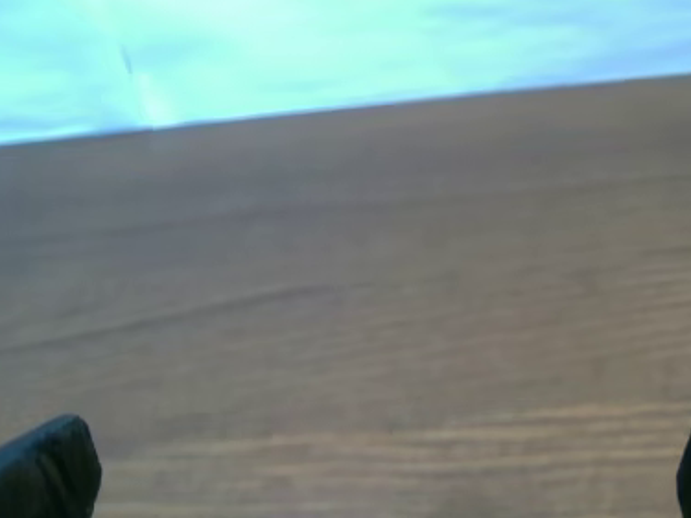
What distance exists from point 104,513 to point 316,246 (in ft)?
0.760

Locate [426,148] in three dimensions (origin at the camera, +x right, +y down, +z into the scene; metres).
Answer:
(0.076, -0.102, 0.558)

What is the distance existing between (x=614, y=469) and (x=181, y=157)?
467mm

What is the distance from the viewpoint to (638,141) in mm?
524

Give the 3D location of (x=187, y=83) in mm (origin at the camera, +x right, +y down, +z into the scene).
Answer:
(-157, -175, 618)

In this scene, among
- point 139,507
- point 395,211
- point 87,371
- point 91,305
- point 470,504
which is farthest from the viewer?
point 395,211

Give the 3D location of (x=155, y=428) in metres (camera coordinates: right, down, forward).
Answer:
(-0.111, 0.100, 0.361)

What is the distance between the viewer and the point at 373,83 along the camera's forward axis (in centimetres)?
61.6

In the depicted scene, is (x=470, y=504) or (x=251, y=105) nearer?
(x=470, y=504)

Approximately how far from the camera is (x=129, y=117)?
64.2cm

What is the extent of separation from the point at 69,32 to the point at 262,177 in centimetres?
23.2

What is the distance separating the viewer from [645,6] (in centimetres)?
56.2

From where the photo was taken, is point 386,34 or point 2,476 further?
point 386,34

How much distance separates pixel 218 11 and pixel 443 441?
443mm

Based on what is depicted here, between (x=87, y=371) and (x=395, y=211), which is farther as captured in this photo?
(x=395, y=211)

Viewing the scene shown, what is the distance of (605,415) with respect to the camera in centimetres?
32.4

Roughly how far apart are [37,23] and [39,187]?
15.1 cm

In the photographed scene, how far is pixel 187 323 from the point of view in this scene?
42.4 cm

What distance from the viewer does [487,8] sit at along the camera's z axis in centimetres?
56.5

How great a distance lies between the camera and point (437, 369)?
364mm

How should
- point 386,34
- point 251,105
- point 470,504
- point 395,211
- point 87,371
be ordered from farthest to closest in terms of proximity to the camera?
point 251,105
point 386,34
point 395,211
point 87,371
point 470,504

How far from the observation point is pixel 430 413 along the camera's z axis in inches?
13.42

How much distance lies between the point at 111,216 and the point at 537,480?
0.410m
